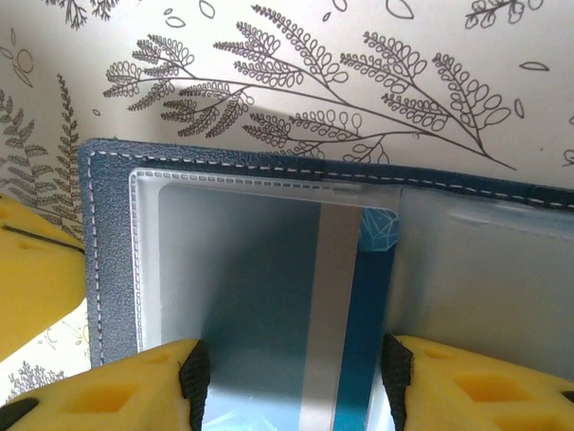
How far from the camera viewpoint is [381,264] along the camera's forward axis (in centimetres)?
8.1

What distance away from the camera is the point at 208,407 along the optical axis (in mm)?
99

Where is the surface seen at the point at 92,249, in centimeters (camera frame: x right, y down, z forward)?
(-5.0, 0.9, 9.5)

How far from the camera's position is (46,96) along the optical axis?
12.2 cm

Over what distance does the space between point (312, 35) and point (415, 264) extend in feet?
0.188

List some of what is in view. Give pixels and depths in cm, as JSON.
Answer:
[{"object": "blue credit card", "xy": [300, 290], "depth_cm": 8.5}]

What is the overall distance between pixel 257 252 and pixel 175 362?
28 millimetres

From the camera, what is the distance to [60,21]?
0.369ft

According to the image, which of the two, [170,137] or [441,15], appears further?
[170,137]

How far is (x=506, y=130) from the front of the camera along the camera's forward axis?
0.244ft

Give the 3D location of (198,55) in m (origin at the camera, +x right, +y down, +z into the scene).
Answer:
(-0.023, -0.042, 0.097)

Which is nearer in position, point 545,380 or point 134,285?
point 545,380

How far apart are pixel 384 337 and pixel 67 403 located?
66 mm

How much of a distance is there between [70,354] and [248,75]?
0.438 feet

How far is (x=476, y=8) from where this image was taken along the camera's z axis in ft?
0.235

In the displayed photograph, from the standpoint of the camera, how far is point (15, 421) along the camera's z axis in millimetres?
58

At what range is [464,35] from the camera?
0.073 meters
